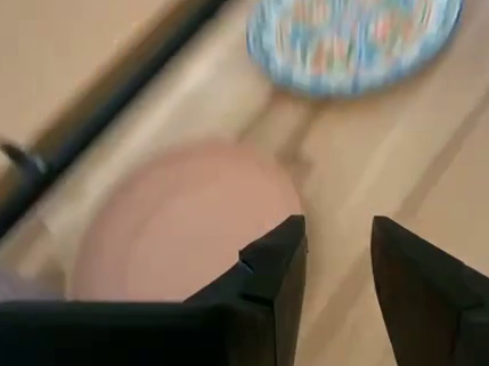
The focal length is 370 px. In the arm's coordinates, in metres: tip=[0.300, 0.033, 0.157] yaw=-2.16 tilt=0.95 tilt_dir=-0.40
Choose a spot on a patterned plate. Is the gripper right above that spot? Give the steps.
Patterned plate: at (345, 50)
Spot straight below the gripper: (374, 336)
Error right in the image ≈ 0.004 m
Error up in the image ≈ 0.259 m
Image right, in the arm's axes = (cos(yaw), sin(yaw)) = (cos(-2.16), sin(-2.16)) = (-0.556, -0.831)
Image up, in the arm's axes = (-sin(yaw), cos(yaw)) = (0.831, -0.556)
Move = error right × image right + error up × image up = 0.004 × (-0.556, -0.831) + 0.259 × (0.831, -0.556) = (0.213, -0.147) m
New position = tip + move = (0.300, 0.033) + (0.213, -0.147) = (0.513, -0.114) m
Length of the move = √(0.213² + (-0.147)²) = 0.259 m
Lined up (within 0.02 m)? 0.259 ≥ 0.02, so no
